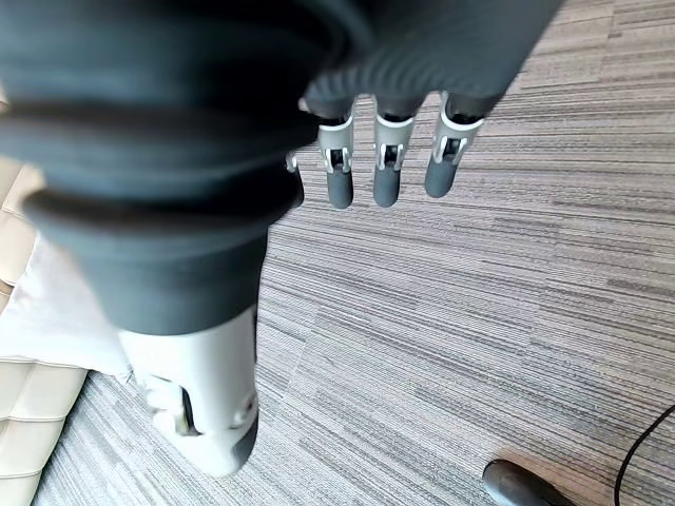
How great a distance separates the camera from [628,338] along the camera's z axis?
48.2 cm

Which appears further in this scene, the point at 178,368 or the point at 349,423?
the point at 349,423

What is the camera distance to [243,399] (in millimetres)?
83

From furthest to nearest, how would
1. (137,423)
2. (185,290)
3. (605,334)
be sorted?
1. (137,423)
2. (605,334)
3. (185,290)

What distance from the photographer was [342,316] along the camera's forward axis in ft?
2.48

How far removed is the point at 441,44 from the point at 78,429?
1572 millimetres

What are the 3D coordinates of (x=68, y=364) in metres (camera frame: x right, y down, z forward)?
(-0.779, 0.290, 1.014)

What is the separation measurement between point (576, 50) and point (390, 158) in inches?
30.44

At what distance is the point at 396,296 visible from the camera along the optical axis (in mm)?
697

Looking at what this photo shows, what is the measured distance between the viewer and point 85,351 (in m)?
1.02

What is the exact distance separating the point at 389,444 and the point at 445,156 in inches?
23.80

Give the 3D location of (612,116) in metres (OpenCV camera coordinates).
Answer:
(0.506, -0.268, 0.575)

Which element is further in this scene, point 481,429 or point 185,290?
point 481,429

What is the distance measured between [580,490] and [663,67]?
0.70m

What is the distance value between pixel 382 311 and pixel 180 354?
66.0cm

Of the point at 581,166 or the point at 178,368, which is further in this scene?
the point at 581,166

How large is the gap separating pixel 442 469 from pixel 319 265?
1.623 ft

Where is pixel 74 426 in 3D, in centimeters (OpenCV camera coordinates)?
(-91.7, 57.9, 122.1)

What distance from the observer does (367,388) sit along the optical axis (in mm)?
672

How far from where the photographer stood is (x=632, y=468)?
0.44 metres

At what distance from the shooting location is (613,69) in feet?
1.95

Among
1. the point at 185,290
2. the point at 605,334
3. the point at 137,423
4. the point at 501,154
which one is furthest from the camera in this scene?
the point at 137,423

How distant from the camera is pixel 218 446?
0.289 ft
